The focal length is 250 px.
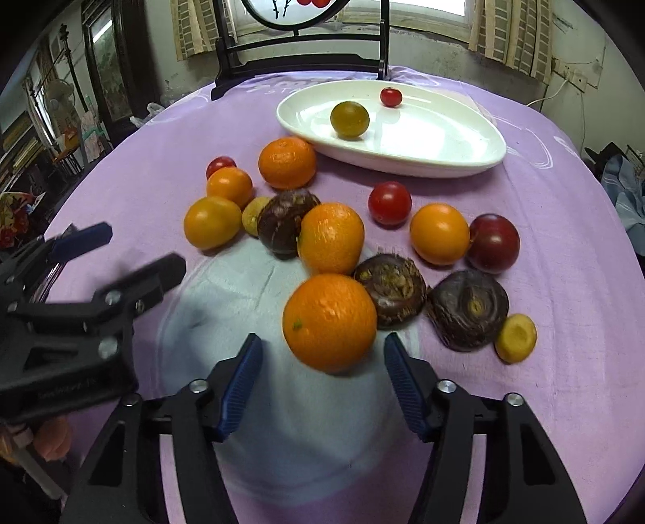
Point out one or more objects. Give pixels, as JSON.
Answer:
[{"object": "plate", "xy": [476, 161]}]

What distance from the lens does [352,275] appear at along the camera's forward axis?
0.13m

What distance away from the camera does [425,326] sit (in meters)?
0.13

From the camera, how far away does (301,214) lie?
133mm

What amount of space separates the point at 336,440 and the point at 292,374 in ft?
0.13

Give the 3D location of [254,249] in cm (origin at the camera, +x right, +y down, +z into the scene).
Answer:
(-4.7, -1.7, 16.3)

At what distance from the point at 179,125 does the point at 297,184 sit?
0.32 m

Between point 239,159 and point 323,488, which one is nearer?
point 323,488

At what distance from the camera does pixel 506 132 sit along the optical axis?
24.6cm

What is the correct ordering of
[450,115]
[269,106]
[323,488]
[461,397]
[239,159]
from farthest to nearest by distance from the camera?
1. [269,106]
2. [450,115]
3. [239,159]
4. [323,488]
5. [461,397]

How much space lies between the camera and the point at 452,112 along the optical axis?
251 millimetres

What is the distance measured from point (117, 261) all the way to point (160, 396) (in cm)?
13.7

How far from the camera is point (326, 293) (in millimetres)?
100

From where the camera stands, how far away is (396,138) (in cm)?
22.4

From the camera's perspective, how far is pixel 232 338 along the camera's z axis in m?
0.13

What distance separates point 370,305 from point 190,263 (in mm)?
132

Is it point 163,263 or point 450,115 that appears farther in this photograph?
point 450,115

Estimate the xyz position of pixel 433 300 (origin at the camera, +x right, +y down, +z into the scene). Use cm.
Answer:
(5.5, 1.3, 11.5)
